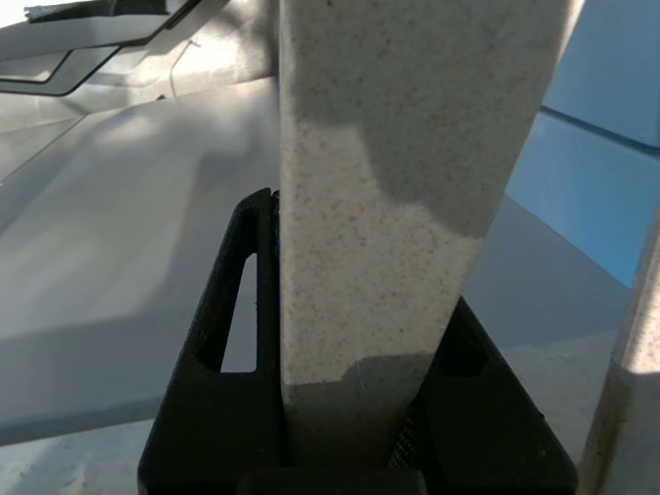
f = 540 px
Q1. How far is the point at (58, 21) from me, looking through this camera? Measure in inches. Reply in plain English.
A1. The point at (58, 21) has a depth from the camera of 22.9in.

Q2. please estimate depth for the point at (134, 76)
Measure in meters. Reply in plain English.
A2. The point at (134, 76) sits 0.840m from the camera.

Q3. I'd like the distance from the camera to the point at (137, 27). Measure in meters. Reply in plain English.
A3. The point at (137, 27) lies at roughly 0.622m from the camera.

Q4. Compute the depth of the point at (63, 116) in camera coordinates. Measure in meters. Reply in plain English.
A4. The point at (63, 116) appears at a camera distance of 0.835m.

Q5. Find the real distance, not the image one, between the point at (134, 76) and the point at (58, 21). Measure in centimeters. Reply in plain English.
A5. Taking depth into account, the point at (134, 76) and the point at (58, 21) are 25.9cm apart.

